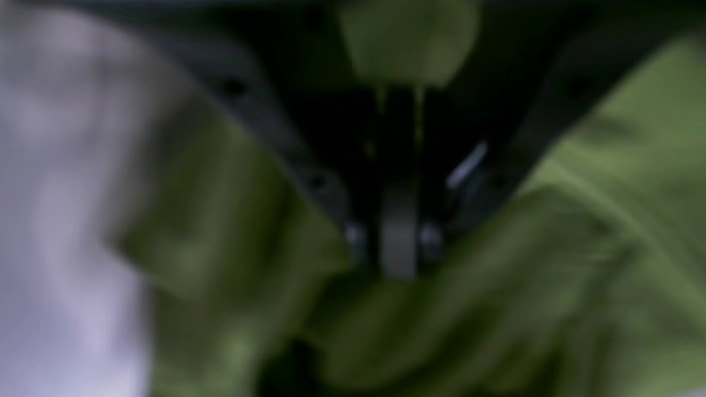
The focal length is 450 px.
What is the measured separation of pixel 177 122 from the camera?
19.4 cm

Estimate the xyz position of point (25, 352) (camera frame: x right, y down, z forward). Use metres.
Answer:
(-0.134, 0.064, 0.211)

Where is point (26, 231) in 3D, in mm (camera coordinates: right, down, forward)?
(-130, 14, 206)

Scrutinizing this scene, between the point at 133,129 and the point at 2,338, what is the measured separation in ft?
0.339

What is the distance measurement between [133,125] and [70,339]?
0.305 feet

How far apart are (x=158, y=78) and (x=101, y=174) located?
4.5 centimetres

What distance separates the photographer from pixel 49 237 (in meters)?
0.205

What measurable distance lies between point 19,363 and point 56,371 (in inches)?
0.61

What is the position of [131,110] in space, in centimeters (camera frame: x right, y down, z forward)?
(-8.7, -3.5, 19.6)

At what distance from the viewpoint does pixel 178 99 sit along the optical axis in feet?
0.631

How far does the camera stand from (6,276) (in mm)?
208

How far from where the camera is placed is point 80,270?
0.205m

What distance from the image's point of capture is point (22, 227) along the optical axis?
206mm

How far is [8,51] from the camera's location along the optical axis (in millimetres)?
199

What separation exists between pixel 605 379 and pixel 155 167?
206mm

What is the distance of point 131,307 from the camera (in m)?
0.203

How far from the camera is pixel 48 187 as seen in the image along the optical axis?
203 millimetres
